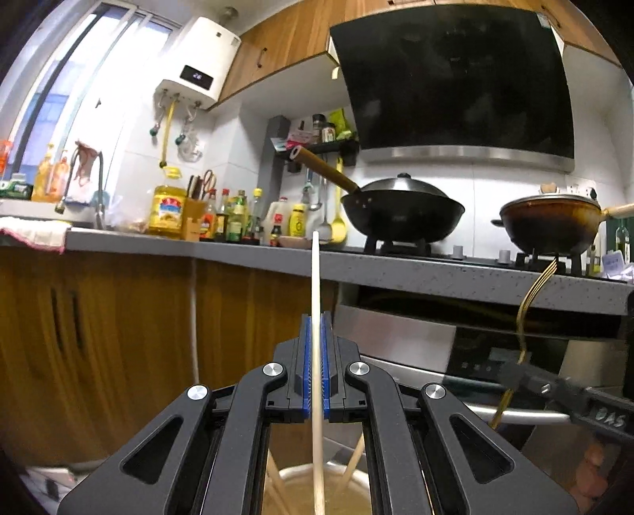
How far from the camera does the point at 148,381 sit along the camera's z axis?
52.3cm

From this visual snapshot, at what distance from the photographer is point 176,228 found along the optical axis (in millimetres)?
921

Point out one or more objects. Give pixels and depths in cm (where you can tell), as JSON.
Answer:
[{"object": "tall cream holder pot", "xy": [289, 475]}, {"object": "fork", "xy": [533, 293]}, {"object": "black wok", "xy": [400, 210], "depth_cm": 52.1}, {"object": "brown pan", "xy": [551, 222]}, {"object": "pale wooden chopstick", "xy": [316, 285], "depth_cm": 14.3}, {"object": "kitchen counter", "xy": [396, 266], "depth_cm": 31.6}]

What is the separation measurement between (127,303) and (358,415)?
65.9 centimetres

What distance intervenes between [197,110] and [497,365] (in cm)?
153.3

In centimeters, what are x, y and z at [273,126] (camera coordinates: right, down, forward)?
(-23.8, -73.2, 116.7)

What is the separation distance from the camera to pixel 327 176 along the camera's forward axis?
470 millimetres

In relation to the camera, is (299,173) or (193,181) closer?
(193,181)

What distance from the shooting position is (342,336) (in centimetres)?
38.8

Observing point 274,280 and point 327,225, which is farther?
point 327,225

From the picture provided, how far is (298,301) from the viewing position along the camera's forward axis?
17.38 inches

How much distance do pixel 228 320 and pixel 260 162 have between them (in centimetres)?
92.5

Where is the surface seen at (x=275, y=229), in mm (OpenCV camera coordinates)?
(-182, -142, 1045)

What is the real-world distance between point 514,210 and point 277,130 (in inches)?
45.19

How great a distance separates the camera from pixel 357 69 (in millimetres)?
704

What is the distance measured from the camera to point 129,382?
468 mm

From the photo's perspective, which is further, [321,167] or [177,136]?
[177,136]

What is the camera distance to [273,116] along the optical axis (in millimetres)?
1169
